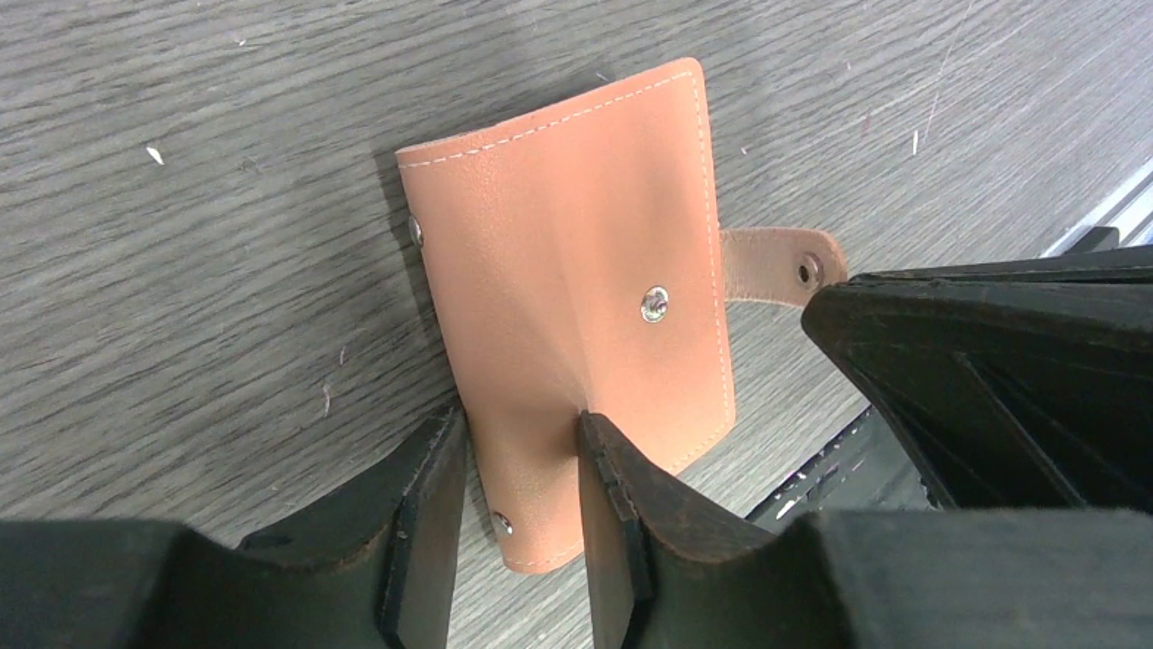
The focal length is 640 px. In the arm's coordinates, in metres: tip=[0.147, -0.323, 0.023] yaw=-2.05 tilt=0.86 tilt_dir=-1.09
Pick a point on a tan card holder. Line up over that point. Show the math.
Tan card holder: at (566, 243)
Spot straight below the gripper: (515, 425)
Error right in the picture ≈ 0.006 m
Error up in the picture ≈ 0.043 m
Picture right, in the arm's axes = (cos(yaw), sin(yaw)) = (cos(-2.05), sin(-2.05)) = (-0.461, -0.887)
Picture up, in the arm's axes = (-sin(yaw), cos(yaw)) = (0.887, -0.461)
Move = error right * picture right + error up * picture up = 0.006 * (-0.461, -0.887) + 0.043 * (0.887, -0.461) = (0.035, -0.025) m
Goal = tip + move = (0.147, -0.323) + (0.035, -0.025) = (0.182, -0.348) m
Distance to move = sqrt(0.035^2 + (-0.025)^2) = 0.043 m
Lined up before moving (within 0.02 m)? 0.043 >= 0.02, so no
